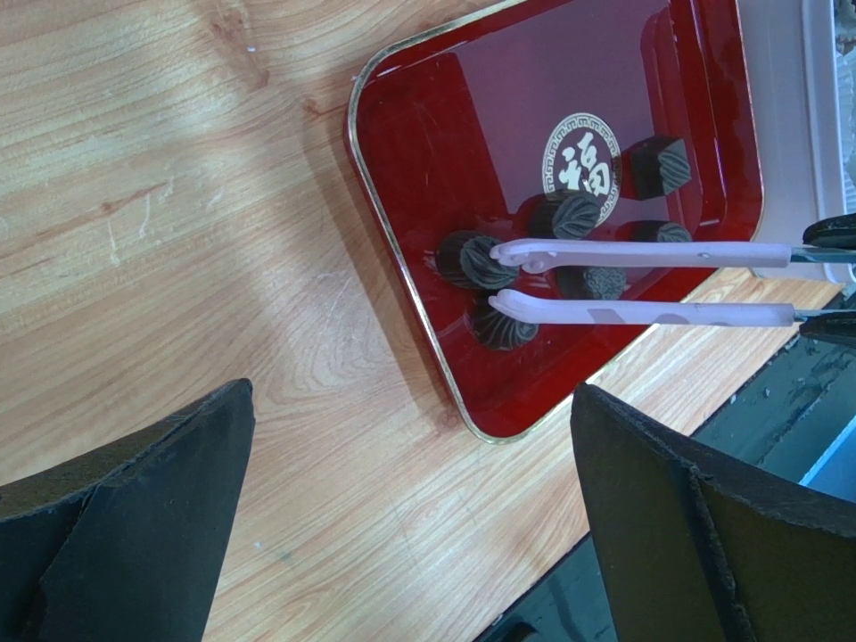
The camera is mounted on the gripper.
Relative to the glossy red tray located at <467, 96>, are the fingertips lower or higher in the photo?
In the photo, the fingertips appear lower than the glossy red tray located at <467, 96>.
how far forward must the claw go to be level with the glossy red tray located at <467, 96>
Looks like 14.4 cm.
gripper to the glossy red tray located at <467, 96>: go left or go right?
Right for the glossy red tray located at <467, 96>.
